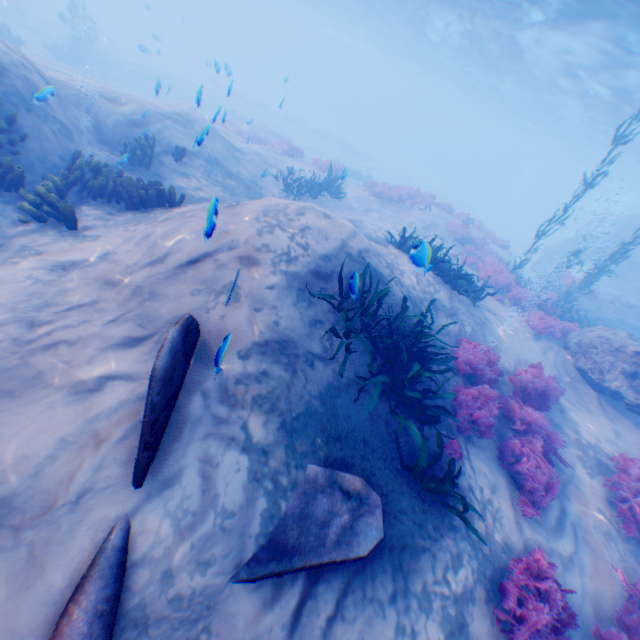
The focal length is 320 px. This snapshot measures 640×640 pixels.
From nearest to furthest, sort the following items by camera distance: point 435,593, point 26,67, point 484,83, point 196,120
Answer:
point 435,593 < point 26,67 < point 196,120 < point 484,83

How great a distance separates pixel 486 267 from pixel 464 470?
36.0 feet

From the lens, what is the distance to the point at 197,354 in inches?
162

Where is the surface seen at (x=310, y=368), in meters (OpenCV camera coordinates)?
(-0.14, 0.71, 4.70)

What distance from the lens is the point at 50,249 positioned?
18.2 feet

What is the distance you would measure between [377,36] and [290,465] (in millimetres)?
54966

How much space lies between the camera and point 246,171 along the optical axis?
42.9 ft

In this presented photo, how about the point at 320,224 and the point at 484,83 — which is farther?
the point at 484,83

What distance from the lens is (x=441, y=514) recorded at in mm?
4543

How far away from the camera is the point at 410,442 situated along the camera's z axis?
16.5ft

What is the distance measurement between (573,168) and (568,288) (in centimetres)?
6440

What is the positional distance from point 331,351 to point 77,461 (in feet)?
10.9

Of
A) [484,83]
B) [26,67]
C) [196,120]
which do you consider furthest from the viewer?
[484,83]

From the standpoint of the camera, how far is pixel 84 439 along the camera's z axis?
3.29 m

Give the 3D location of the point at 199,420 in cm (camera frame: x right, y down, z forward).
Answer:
(-140, 116, 371)

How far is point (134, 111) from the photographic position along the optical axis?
10133 millimetres

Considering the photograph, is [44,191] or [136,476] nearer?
[136,476]

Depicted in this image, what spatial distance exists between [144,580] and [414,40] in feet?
154

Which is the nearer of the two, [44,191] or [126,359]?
[126,359]

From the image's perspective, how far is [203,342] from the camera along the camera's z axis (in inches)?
167

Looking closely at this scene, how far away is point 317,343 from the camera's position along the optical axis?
16.3 feet

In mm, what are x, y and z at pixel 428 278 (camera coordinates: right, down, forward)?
(3057, -1169, 9016)

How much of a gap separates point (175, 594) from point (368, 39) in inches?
2452
